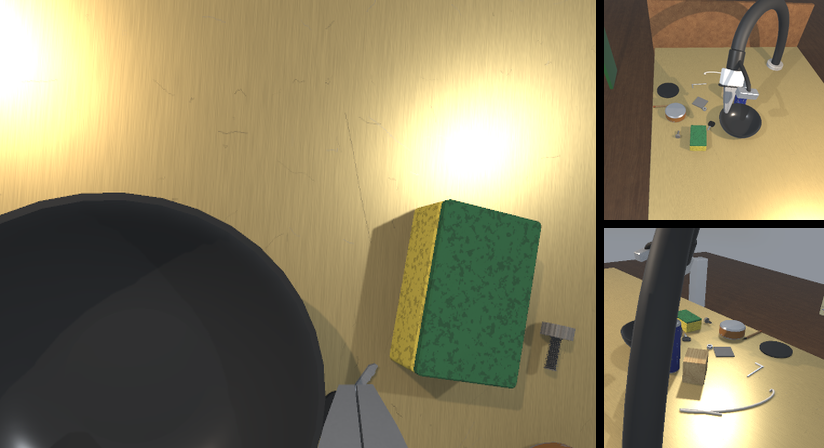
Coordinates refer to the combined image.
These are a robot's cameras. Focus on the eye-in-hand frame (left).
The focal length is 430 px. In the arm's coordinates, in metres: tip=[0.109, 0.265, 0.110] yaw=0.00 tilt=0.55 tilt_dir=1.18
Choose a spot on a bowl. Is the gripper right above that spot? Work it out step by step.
Bowl: pixel (139, 366)
Where the gripper would land: (297, 343)
Offset right in the picture ~ -0.075 m
Offset up in the picture ~ -0.014 m
Picture right, in the arm's axes = (cos(yaw), sin(yaw)) = (cos(0.00), sin(0.00)) = (1.000, 0.000)
Picture up, in the arm's axes = (-sin(yaw), cos(yaw)) = (0.000, 1.000)
Move = offset right * picture right + offset up * picture up = -0.075 * (1.000, 0.000) + (-0.014) * (0.000, 1.000) = (-0.075, -0.014) m
New position = tip + move = (0.109, 0.265) + (-0.075, -0.014) = (0.034, 0.251) m
Length of the move = sqrt((-0.075)**2 + (-0.014)**2) = 0.076 m
Lined up (within 0.02 m)? 0.076 >= 0.02, so no
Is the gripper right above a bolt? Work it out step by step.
Bolt: pixel (556, 336)
Where the gripper would land: (297, 343)
Offset right in the picture ~ 0.168 m
Offset up in the picture ~ -0.009 m
Picture right, in the arm's axes = (cos(yaw), sin(yaw)) = (cos(0.00), sin(0.00)) = (1.000, 0.000)
Picture up, in the arm's axes = (-sin(yaw), cos(yaw)) = (0.000, 1.000)
Move = offset right * picture right + offset up * picture up = 0.168 * (1.000, 0.000) + (-0.009) * (0.000, 1.000) = (0.168, -0.009) m
New position = tip + move = (0.109, 0.265) + (0.168, -0.009) = (0.277, 0.256) m
Length of the move = sqrt(0.168**2 + (-0.009)**2) = 0.168 m
Lined up (within 0.02 m)? 0.168 >= 0.02, so no
